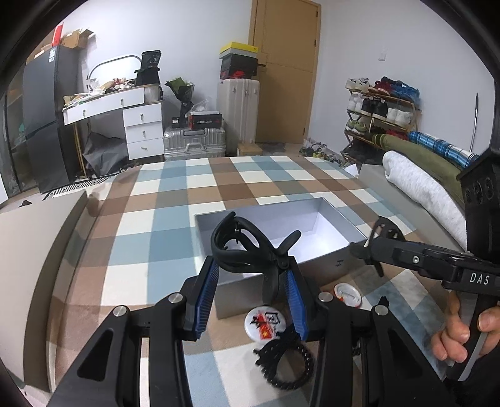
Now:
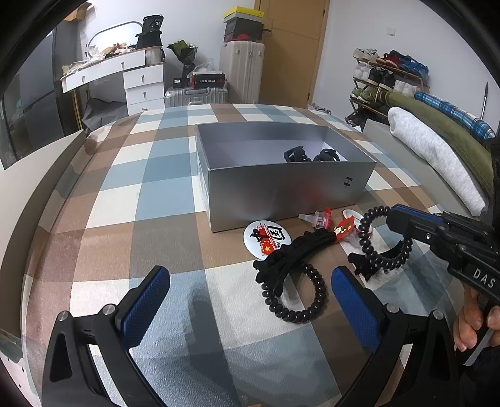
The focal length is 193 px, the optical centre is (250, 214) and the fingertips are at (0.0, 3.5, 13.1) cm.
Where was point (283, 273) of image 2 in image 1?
[278, 355]
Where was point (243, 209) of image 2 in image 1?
[244, 298]
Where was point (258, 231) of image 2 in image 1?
[257, 318]
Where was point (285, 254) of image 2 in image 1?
[280, 342]
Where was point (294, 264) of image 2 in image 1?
[287, 347]
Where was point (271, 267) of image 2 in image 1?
[268, 353]
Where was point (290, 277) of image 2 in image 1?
[285, 355]
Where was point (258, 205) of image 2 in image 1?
[257, 294]
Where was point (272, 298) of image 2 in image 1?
[269, 374]
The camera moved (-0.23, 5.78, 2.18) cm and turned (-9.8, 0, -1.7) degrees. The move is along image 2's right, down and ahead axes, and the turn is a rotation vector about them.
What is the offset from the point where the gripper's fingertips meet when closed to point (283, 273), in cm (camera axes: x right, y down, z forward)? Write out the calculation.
Same point in image 1: (278, 355)
Lens distortion: too large to triangulate
Depth by eye ≈ 12.4 cm
Right of the camera ≈ 2.3 cm
Down from the camera ≈ 4.0 cm
From the fingertips = (right, down, depth) − fingertips = (2.3, 4.0, 12.4) − (0.0, 3.5, 13.1) = (2.3, 0.5, -0.7) cm
Would the fingertips close on that exact spot? maybe
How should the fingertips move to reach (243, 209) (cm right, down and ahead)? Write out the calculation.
Same point in image 1: (244, 298)
Lens distortion: too large to triangulate
Depth by eye ≈ 15.8 cm
Right of the camera = (x − centre x) × depth / focal length = (243 − 250) × 15.8 / 193 = -0.6 cm
Down from the camera = (y − centre y) × depth / focal length = (209 − 214) × 15.8 / 193 = -0.4 cm
From the fingertips = (right, down, depth) − fingertips = (-0.6, -0.4, 15.8) − (0.0, 3.5, 13.1) = (-0.6, -3.9, 2.7) cm
Would the fingertips close on that exact spot? no
